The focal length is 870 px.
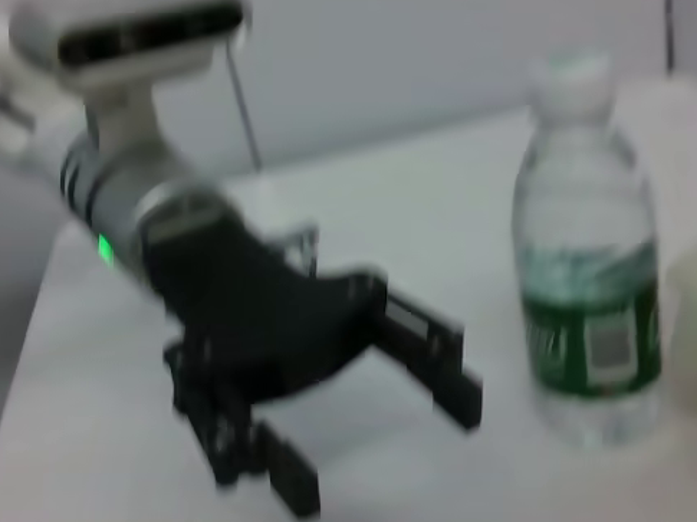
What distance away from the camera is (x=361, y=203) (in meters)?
0.715

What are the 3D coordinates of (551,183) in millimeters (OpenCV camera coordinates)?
(82, -32, 358)

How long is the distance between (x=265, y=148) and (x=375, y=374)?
1.309ft

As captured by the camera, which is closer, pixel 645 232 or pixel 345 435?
pixel 645 232

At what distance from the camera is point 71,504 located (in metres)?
0.435

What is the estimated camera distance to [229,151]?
83.3 cm

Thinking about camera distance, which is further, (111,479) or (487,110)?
(487,110)

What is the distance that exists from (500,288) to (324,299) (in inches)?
9.71

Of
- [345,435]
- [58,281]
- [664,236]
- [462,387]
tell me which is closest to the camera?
[462,387]

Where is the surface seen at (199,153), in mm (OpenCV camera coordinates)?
(-143, -103, 830)

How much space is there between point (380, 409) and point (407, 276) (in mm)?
145

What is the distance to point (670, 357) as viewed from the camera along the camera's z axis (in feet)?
1.491

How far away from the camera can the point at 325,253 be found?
0.641 m

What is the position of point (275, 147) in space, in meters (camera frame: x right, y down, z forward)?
(-0.071, -0.109, 0.837)

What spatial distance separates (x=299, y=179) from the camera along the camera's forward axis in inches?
31.02

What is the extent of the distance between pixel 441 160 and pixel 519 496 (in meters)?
0.429

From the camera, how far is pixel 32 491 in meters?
0.450

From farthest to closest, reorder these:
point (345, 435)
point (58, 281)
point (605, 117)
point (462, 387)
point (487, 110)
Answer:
point (487, 110), point (58, 281), point (345, 435), point (605, 117), point (462, 387)

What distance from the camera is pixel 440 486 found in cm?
39.9

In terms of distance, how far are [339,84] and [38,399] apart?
0.421m

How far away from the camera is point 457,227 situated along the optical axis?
0.640 m

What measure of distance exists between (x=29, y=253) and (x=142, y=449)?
1.387 feet
